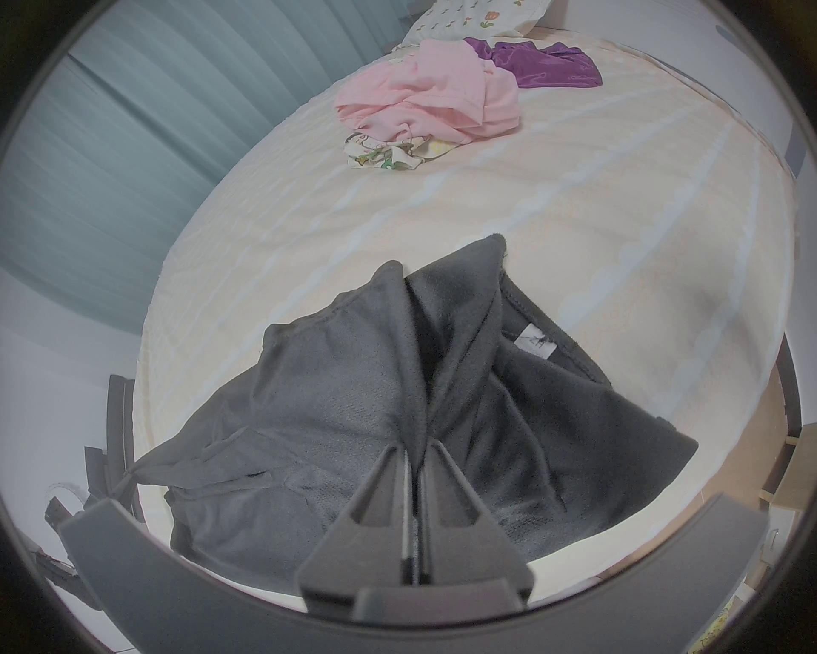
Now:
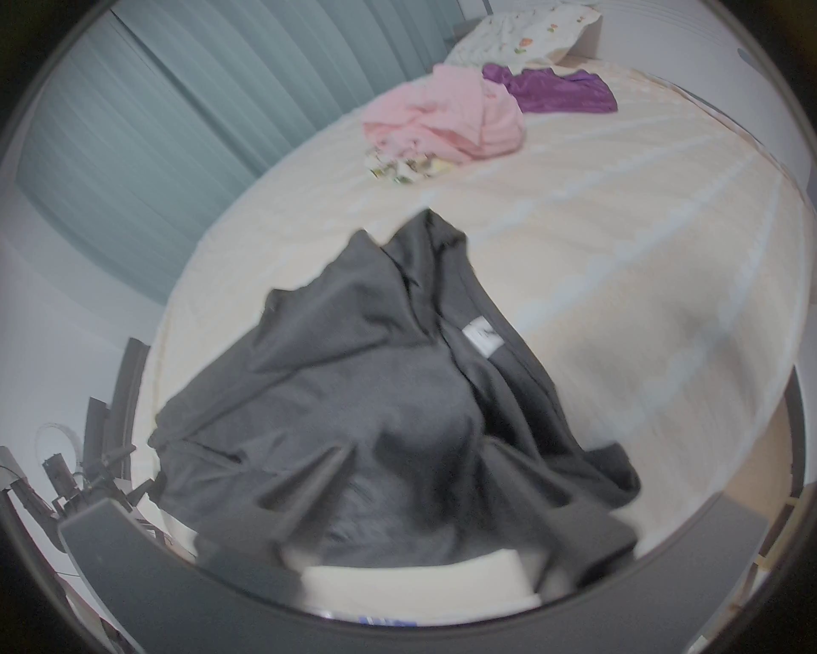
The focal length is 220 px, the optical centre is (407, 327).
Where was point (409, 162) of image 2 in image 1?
[403, 146]
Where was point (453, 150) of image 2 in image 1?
[452, 130]
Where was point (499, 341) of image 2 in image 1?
[553, 347]
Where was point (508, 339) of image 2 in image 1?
[561, 344]
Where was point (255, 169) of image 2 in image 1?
[213, 176]
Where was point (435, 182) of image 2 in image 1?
[435, 167]
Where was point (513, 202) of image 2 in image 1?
[531, 188]
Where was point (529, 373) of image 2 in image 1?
[587, 373]
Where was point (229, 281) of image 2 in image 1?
[206, 302]
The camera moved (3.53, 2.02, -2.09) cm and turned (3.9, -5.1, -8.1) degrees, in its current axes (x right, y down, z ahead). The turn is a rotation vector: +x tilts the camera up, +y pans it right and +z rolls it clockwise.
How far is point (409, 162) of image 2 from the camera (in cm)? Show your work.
In image 1: (403, 146)
Lens distortion: too large to triangulate
Depth by eye ≈ 21.1 cm
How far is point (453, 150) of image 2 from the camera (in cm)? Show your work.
In image 1: (452, 130)
Lens distortion: too large to triangulate
Depth by eye ≈ 19.4 cm
